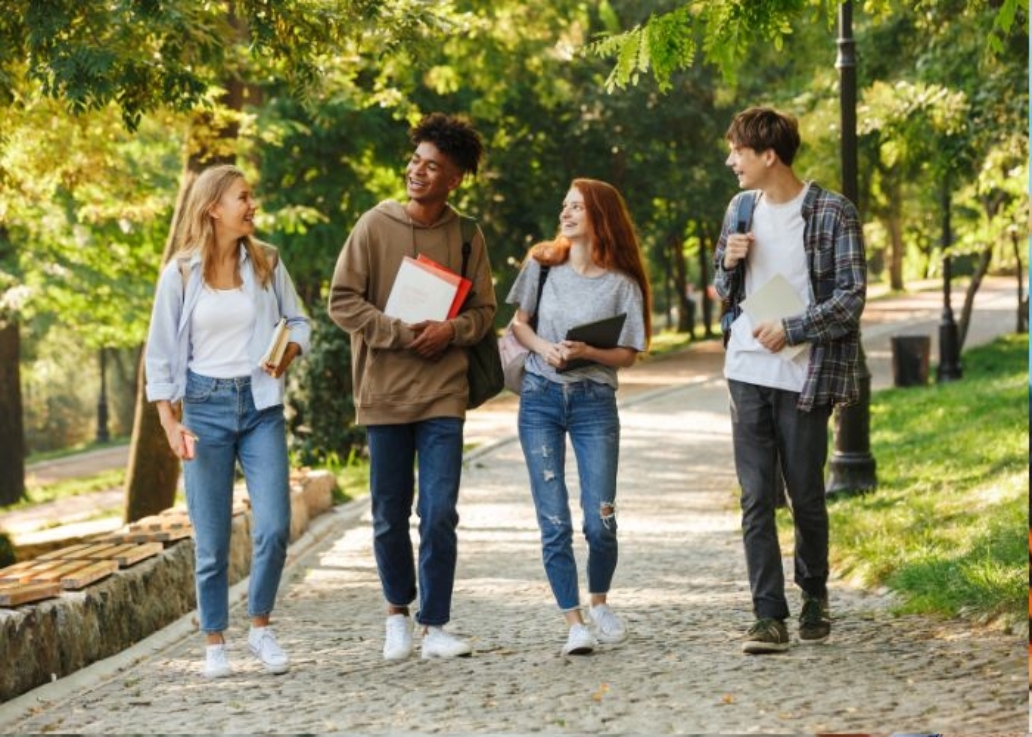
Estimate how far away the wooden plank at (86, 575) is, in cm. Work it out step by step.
Edge pixels: (61, 587), (117, 563)
True span ≈ 28.7 cm
Span in the image = √((117 − 61)² + (587 − 563)²) = 61 px
Focal length ≈ 1600 px
Depth = focal length × true span ÷ span in the image = 1600 × 28.7 ÷ 61 = 752.8 cm
